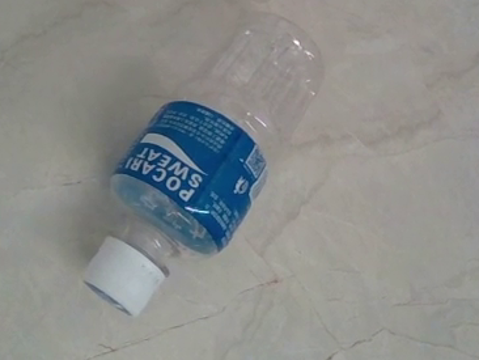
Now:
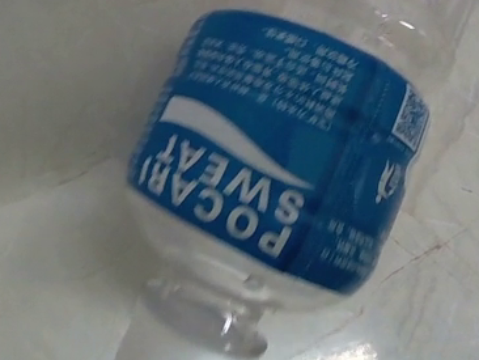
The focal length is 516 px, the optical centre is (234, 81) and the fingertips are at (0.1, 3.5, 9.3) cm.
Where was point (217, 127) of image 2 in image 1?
[168, 144]
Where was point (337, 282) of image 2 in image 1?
[210, 224]
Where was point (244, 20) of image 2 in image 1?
[187, 104]
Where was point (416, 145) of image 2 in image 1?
[257, 176]
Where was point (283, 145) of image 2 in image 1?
[197, 155]
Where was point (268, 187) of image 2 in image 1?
[187, 171]
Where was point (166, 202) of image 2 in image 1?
[139, 173]
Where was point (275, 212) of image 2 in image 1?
[188, 181]
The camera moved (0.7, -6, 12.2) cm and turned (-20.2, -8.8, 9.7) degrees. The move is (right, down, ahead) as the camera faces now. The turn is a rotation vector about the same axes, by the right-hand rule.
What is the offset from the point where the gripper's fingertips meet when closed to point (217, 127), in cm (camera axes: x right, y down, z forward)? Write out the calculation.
Same point in image 1: (168, 144)
Lens distortion: small
With the camera's turn undone = (168, 144) rotated by (20.2, 8.8, -9.7) degrees = (244, -36)
Disparity in y = -36 - 127 = -163 px
Pixels from centre = -36 - 81 = -117 px
Depth = (focal length · move down - pixels from centre · move ahead) / disparity = (516 · (-6) - (-117) · 12.2) / (-163) = (-3096 - (-1427.4)) / (-163) = -1668.6 / (-163) = 10.2 cm
Right of the camera = (x - centre x) · depth / focal length = (217 - 234) · 10.2 / 516 = -0.3 cm
Down from the camera = (y - centre y) · depth / focal length = (127 - 81) · 10.2 / 516 = 0.9 cm
From the fingertips = (right, down, depth) - fingertips = (-0.3, 0.9, 10.2) - (0.1, 3.5, 9.3) = (-0.4, -2.6, 0.9) cm
If I closed now, would that point be between the fingertips? no
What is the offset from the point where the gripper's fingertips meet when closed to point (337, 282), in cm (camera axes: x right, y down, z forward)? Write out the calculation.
Same point in image 1: (210, 224)
Lens distortion: small
With the camera's turn undone = (210, 224) rotated by (20.2, 8.8, -9.7) degrees = (298, 35)
Disparity in y = 35 - 282 = -247 px
Pixels from centre = 35 - 81 = -46 px
Depth = (focal length · move down - pixels from centre · move ahead) / disparity = (516 · (-6) - (-46) · 12.2) / (-247) = (-3096 - (-561.2)) / (-247) = -2534.8 / (-247) = 10.3 cm
Right of the camera = (x - centre x) · depth / focal length = (337 - 234) · 10.3 / 516 = 2.1 cm
Down from the camera = (y - centre y) · depth / focal length = (282 - 81) · 10.3 / 516 = 4.0 cm
From the fingertips = (right, down, depth) - fingertips = (2.1, 4.0, 10.3) - (0.1, 3.5, 9.3) = (2.0, 0.5, 1.0) cm
If I closed now, would that point be between the fingertips? maybe
